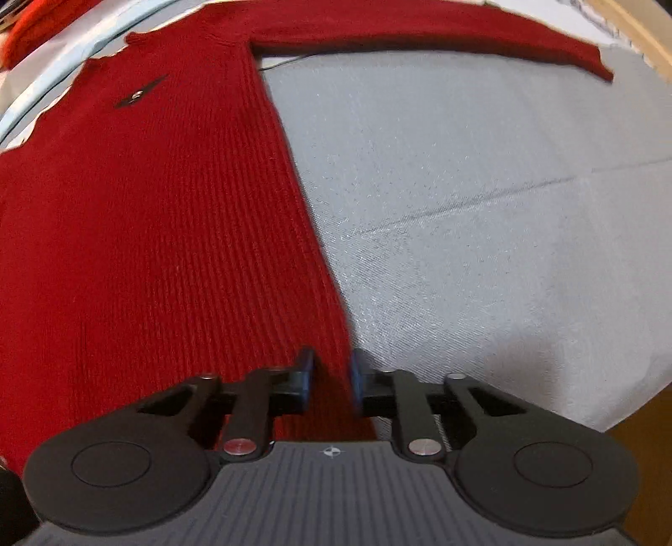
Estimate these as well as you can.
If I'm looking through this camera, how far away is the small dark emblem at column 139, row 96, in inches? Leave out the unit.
10.3
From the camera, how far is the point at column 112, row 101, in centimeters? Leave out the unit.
27.2
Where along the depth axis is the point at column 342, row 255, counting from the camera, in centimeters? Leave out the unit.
18.2
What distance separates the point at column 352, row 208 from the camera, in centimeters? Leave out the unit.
19.0
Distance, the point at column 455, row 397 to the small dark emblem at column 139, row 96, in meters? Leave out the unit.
0.398
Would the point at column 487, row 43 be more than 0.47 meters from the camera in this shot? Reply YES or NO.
NO
